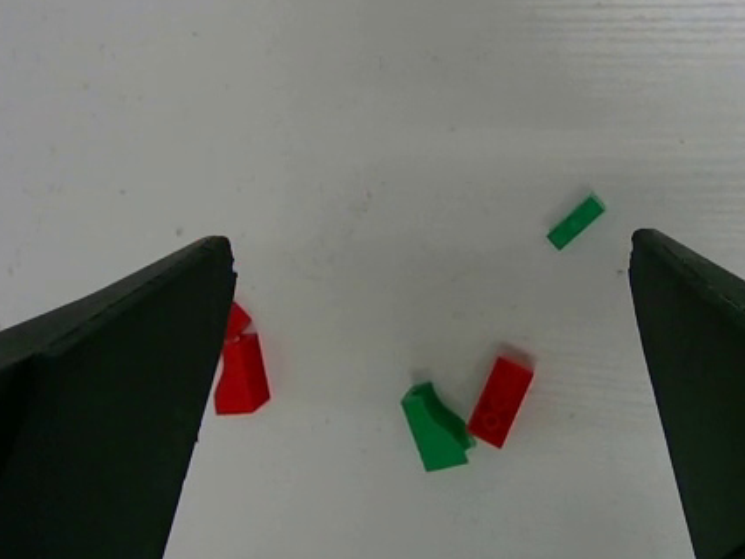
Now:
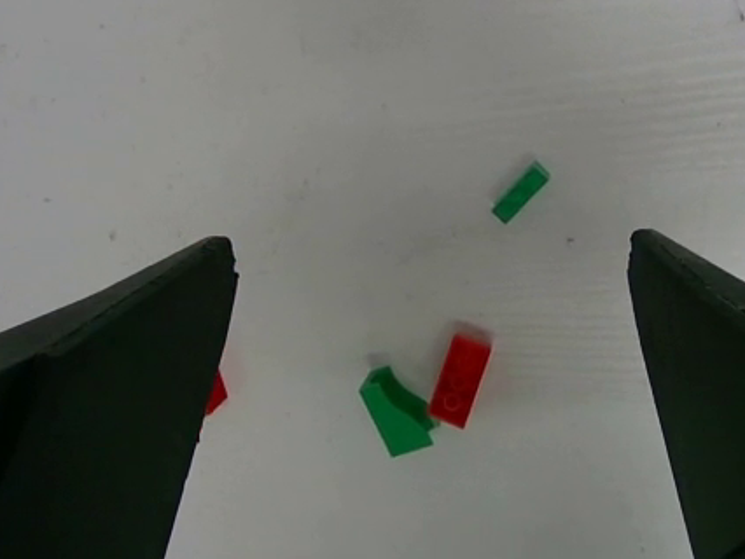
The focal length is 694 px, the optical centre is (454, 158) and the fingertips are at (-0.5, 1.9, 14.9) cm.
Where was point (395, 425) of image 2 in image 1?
[433, 441]
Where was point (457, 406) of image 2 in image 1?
[496, 425]
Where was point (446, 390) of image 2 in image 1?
[486, 409]
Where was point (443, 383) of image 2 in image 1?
[483, 402]
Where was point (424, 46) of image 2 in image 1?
[494, 76]
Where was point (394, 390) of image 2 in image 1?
[434, 405]
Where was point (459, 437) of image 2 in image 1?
[495, 457]
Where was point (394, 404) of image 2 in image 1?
[434, 419]
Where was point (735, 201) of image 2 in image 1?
out of view
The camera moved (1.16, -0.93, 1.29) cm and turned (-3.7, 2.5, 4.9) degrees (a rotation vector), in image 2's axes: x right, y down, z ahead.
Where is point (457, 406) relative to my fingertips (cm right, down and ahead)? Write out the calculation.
Same point in image 1: (496, 425)
Lens distortion: small
Without the rotation = (496, 425) rotated by (3.7, -2.5, -4.9) degrees = (485, 371)
Parallax in y = 371 − 406 = -35 px
Pixels from centre = 371 − 158 = 213 px
Depth = (focal length × move down − pixels from centre × move ahead) / parallax = (694 × (-0.93) − 213 × 1.29) / (-35) = (-645.42 − 274.77) / (-35) = -920.19 / (-35) = 26.3 cm
Right of the camera = (x − centre x) × depth / focal length = (457 − 454) × 26.3 / 694 = 0.1 cm
Down from the camera = (y − centre y) × depth / focal length = (406 − 158) × 26.3 / 694 = 9.4 cm
Offset = (right, down, depth) − fingertips = (0.1, 9.4, 26.3) − (-0.5, 1.9, 14.9) = (0.6, 7.5, 11.4) cm
Between the fingers? no
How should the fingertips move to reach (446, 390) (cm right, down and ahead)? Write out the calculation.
Same point in image 1: (486, 409)
Lens distortion: small
Without the rotation = (486, 409) rotated by (3.7, -2.5, -4.9) degrees = (474, 357)
Parallax in y = 357 − 390 = -33 px
Pixels from centre = 357 − 158 = 199 px
Depth = (focal length × move down − pixels from centre × move ahead) / parallax = (694 × (-0.93) − 199 × 1.29) / (-33) = (-645.42 − 256.71) / (-33) = -902.13 / (-33) = 27.3 cm
Right of the camera = (x − centre x) × depth / focal length = (446 − 454) × 27.3 / 694 = -0.3 cm
Down from the camera = (y − centre y) × depth / focal length = (390 − 158) × 27.3 / 694 = 9.1 cm
Offset = (right, down, depth) − fingertips = (-0.3, 9.1, 27.3) − (-0.5, 1.9, 14.9) = (0.2, 7.2, 12.4) cm
Between the fingers? no
